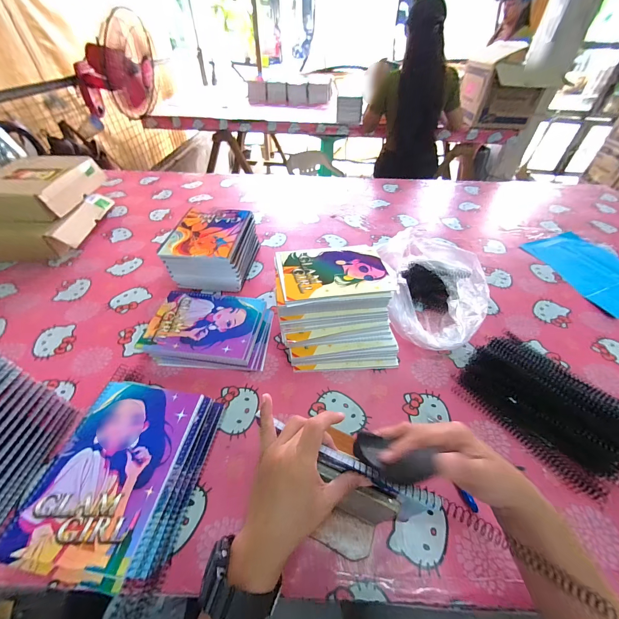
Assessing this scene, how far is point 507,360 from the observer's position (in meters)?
0.47

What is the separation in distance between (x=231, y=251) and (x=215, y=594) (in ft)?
1.65

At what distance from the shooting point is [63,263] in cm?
73.1

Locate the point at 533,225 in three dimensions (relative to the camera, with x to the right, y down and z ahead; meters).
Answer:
(0.724, -0.272, 0.899)

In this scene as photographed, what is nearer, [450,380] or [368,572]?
[368,572]

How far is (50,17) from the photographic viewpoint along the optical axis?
1.47 meters

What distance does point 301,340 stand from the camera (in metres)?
0.49

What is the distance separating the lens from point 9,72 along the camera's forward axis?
130.4cm

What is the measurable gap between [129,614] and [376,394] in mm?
1018

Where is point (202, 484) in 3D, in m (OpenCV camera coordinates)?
(-0.150, 0.246, 0.391)

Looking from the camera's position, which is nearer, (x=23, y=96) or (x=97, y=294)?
(x=97, y=294)

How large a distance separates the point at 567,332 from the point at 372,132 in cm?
156.7

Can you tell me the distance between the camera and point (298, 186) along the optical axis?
3.623ft

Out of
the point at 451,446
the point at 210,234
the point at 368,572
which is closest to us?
the point at 451,446

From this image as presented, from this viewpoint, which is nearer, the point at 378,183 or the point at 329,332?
the point at 329,332

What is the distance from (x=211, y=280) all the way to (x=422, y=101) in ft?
4.85

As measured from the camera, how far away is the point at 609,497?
379mm

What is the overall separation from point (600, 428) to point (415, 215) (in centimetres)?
73.0

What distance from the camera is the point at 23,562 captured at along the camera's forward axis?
0.950ft

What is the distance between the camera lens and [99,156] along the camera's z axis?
1418 millimetres

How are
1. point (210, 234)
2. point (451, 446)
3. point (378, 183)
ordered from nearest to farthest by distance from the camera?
1. point (451, 446)
2. point (210, 234)
3. point (378, 183)

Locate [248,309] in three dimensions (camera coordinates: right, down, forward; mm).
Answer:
(-122, 0, 556)

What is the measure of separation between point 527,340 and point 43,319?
1.01 m
